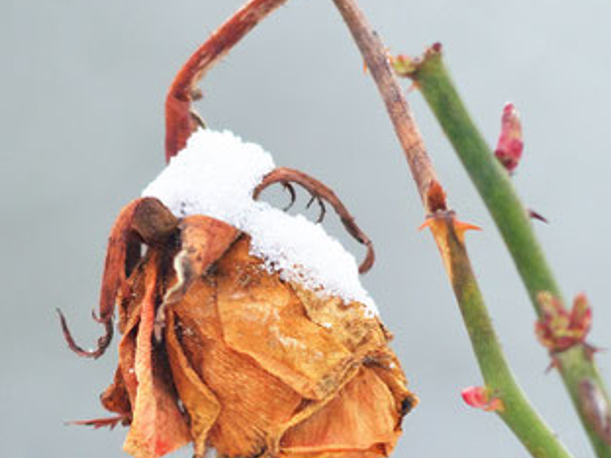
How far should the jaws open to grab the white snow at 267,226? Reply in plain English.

About 0.9 centimeters.

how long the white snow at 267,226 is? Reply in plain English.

It measures roughly 3.0 centimeters.

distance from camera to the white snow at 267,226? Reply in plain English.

Somewhere near 21.2 centimeters.

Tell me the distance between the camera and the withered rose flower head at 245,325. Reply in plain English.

It's 20.7 centimeters away.

